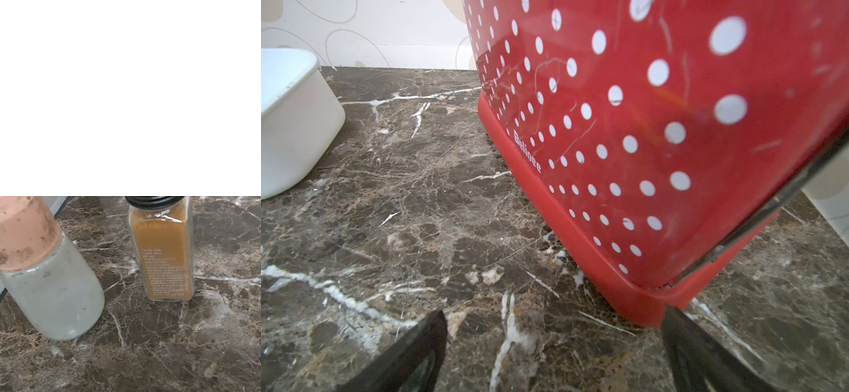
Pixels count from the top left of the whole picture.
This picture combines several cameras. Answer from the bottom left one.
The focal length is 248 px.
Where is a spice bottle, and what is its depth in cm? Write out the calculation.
Position in the image: (163, 247)
Opposite edges: (130, 232), (191, 223)
Apparent size = √((191 - 130)² + (232 - 223)²) = 62 px
Actual size ≈ 4.1 cm
Distance from the camera = focal length · actual size / apparent size = 248 · 4.1 / 62 = 16.4 cm
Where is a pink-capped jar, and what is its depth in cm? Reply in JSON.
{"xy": [43, 270], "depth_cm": 16.2}
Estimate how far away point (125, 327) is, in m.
0.212
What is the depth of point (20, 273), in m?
0.158
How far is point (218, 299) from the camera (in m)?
0.215
